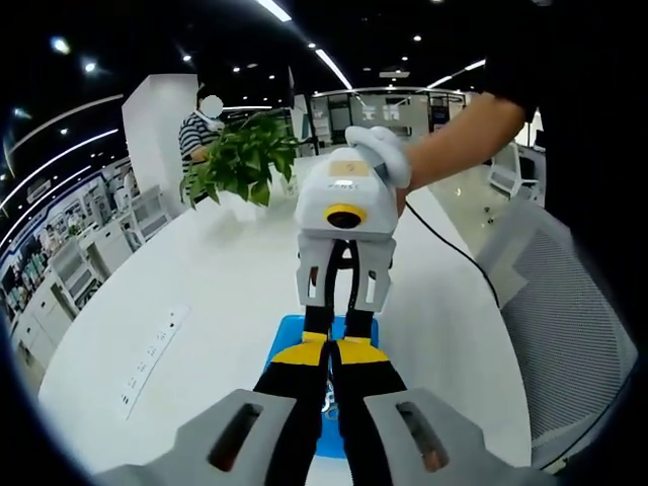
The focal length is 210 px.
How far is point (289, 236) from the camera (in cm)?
56.2
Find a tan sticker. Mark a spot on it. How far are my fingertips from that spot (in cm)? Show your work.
Where the fingertips would meet: at (334, 343), depth ≈ 11.6 cm
Tan sticker: at (340, 167), depth ≈ 13.3 cm
Forward = object depth - fingertip depth = 13.3 - 11.6 = 1.7 cm
Right of the fingertips ≈ 0.4 cm
Down from the fingertips ≈ -10.8 cm
Distance = √(forward² + right² + down²) = √(1.7² + 0.4² + (-10.8)²) = 10.9 cm
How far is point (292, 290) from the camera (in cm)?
38.4
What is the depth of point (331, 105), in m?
5.271
